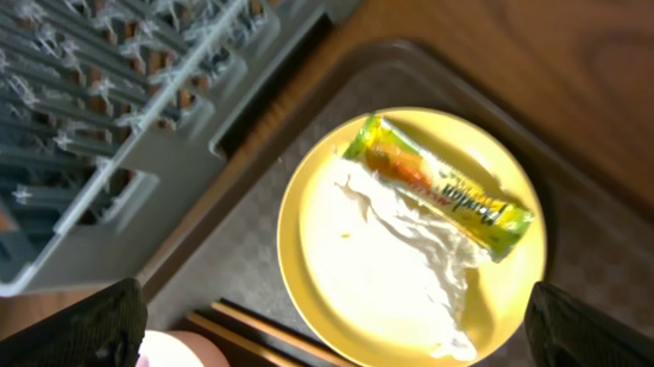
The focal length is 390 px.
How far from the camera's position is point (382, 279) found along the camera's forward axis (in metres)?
0.292

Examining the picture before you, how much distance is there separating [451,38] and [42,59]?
41.2 cm

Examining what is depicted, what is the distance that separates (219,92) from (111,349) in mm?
230

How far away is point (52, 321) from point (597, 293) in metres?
0.293

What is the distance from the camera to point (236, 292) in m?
0.328

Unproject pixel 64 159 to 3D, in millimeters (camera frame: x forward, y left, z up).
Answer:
(365, 249, 23)

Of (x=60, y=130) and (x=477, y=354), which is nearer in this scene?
(x=477, y=354)

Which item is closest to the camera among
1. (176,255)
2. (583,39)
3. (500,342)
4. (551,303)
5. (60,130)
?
(551,303)

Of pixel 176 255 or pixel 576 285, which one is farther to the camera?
pixel 176 255

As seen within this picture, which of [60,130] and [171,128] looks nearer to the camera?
[171,128]

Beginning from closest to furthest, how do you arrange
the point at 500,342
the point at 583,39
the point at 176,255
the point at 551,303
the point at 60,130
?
the point at 551,303 < the point at 500,342 < the point at 583,39 < the point at 176,255 < the point at 60,130

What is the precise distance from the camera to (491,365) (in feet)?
0.868

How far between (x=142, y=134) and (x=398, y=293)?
0.697ft

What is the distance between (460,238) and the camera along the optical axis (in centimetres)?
27.7

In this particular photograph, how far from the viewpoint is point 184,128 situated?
0.942ft

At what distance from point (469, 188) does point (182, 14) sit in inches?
11.93

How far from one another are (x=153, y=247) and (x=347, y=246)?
7.10 inches

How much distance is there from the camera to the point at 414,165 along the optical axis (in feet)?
0.920

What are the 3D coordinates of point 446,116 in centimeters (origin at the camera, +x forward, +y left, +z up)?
(27.2, -8.5, 4.7)

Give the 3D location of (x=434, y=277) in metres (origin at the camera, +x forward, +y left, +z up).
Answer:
(0.262, -0.073, -0.063)

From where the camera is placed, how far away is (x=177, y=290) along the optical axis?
0.346m

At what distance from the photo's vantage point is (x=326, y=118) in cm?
32.2

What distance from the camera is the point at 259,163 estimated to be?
33.6cm
